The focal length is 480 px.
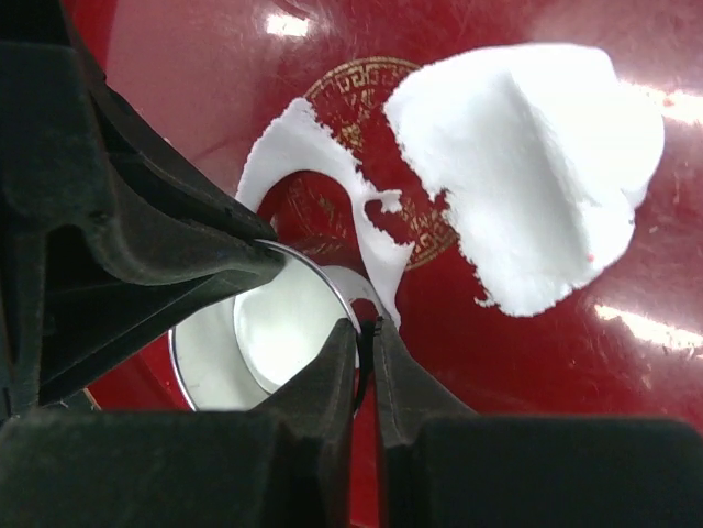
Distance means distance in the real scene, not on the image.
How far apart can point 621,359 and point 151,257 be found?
0.132 m

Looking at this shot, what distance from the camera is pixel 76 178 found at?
0.166 ft

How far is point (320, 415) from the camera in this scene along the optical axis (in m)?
0.076

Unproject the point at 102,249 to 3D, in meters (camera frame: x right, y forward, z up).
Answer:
(-0.032, 0.062, 0.002)

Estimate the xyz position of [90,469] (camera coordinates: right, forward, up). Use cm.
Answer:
(-1.7, 3.2, -1.4)

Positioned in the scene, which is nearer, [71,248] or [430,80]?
[71,248]

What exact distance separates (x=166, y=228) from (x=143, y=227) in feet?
0.042

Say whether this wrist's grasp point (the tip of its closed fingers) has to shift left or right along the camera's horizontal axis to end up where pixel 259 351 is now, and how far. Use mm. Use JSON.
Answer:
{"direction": "left", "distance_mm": 32}

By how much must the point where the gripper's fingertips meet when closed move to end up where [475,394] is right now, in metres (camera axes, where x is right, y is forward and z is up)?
(0.043, 0.010, -0.025)

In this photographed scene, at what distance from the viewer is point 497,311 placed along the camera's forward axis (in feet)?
0.494

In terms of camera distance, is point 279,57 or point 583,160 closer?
point 583,160

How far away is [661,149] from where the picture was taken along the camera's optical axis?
11.4cm

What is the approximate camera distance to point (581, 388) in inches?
5.71

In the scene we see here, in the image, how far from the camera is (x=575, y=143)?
0.125m

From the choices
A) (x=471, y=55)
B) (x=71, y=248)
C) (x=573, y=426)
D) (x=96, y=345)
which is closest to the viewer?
(x=573, y=426)

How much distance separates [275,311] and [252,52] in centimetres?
9.1

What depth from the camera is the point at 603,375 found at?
5.58 inches

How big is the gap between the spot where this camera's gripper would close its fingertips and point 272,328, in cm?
3.6

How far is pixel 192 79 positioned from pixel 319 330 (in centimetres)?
10.4

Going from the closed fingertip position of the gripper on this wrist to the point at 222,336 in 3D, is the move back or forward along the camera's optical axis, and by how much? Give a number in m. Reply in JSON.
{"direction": "forward", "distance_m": 0.030}

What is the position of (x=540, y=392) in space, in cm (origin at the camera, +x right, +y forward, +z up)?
(6.1, 15.1, -4.1)

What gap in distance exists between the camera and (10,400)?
0.313ft

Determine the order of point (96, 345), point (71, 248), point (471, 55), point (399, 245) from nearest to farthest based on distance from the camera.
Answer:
point (71, 248)
point (96, 345)
point (471, 55)
point (399, 245)

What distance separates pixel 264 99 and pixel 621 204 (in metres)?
0.119

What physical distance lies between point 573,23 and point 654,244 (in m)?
0.065

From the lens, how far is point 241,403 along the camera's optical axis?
0.179 m

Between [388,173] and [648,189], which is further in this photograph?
[388,173]
